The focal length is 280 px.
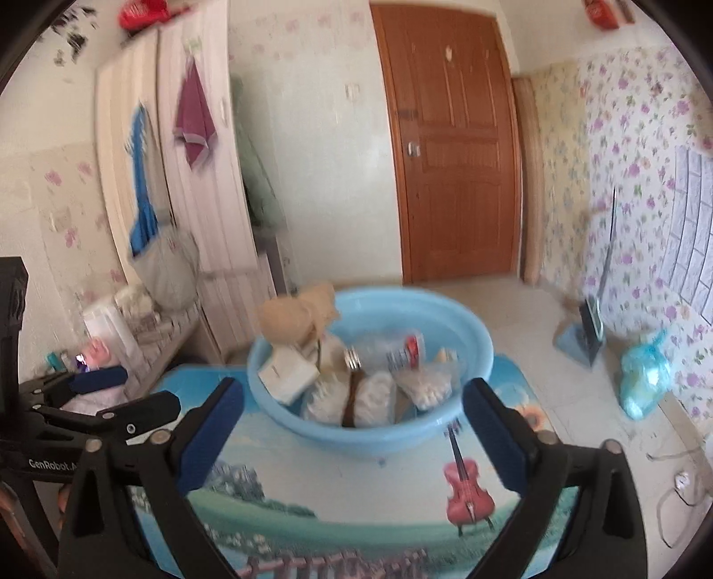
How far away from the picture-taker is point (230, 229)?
2.958ft

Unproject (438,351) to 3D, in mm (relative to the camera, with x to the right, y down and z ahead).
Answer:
(107, 63, 327)

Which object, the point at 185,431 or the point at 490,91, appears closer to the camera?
the point at 185,431

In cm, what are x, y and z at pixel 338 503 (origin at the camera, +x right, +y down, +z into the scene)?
(-1.4, 19.0, 20.4)

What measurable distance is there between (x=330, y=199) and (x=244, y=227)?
0.794 metres

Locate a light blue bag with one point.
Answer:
(645, 379)

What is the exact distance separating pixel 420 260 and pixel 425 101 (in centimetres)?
104.4

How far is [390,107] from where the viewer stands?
1.298 m

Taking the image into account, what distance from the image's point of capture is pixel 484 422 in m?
0.085

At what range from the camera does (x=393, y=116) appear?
4.353ft

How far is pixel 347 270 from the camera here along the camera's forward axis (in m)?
1.788

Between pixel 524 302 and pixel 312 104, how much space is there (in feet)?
5.719

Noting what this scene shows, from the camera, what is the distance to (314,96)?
49.52 inches

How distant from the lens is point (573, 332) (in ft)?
3.512

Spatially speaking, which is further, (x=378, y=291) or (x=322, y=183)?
(x=322, y=183)

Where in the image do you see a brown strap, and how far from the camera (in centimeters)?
[351, 401], 21.5 centimeters

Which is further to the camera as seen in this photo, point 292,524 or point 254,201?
point 254,201

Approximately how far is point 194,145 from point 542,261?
2.036 metres

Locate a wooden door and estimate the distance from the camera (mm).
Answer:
[450, 147], 1410 mm

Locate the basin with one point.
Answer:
(356, 437)

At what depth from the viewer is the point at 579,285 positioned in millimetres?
1189

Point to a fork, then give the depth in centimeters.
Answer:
[352,358], 26.4 centimeters
